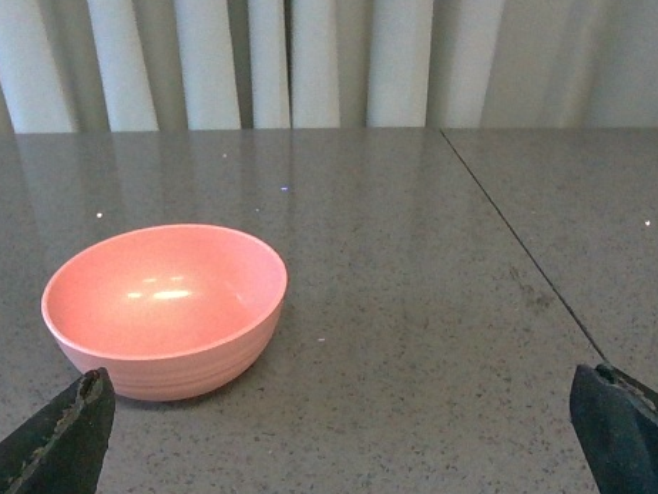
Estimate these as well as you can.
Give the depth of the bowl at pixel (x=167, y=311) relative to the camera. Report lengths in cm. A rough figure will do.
Roughly 37 centimetres from the viewpoint.
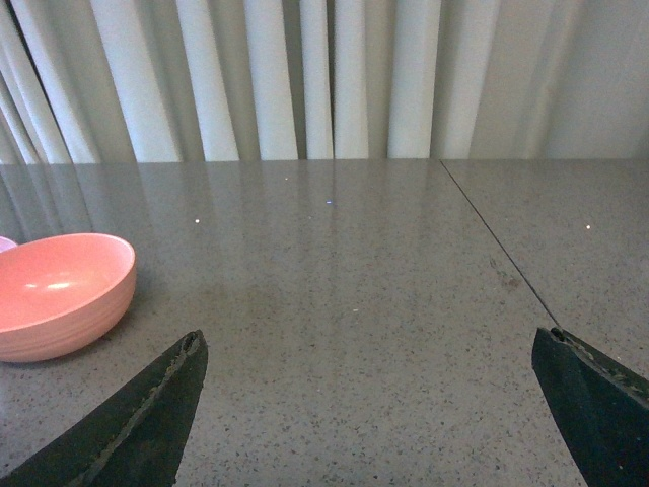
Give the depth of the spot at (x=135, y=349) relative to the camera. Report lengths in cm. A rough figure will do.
Roughly 32 centimetres from the viewpoint.
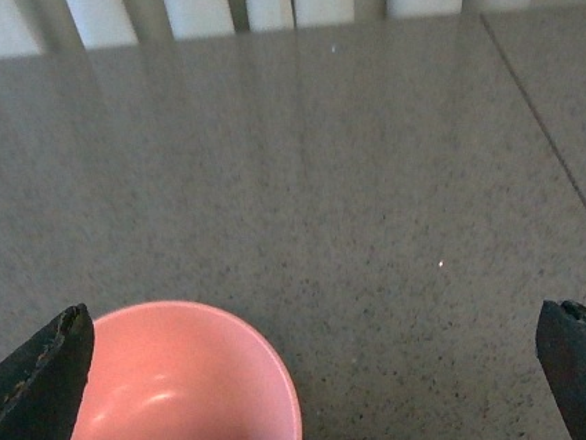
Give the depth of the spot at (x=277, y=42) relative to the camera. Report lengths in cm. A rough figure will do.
Roughly 56 centimetres from the viewpoint.
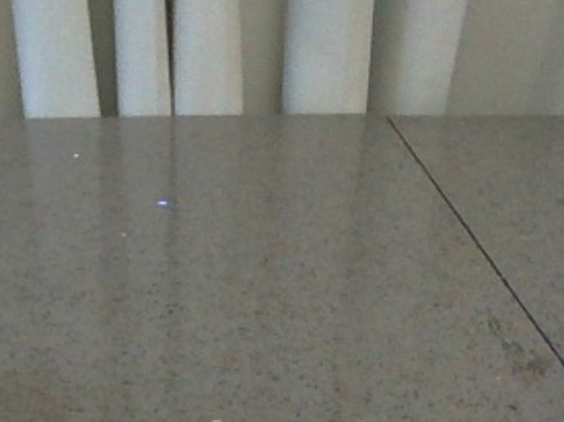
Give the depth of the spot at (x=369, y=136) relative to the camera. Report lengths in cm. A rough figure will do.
Roughly 69 centimetres from the viewpoint.
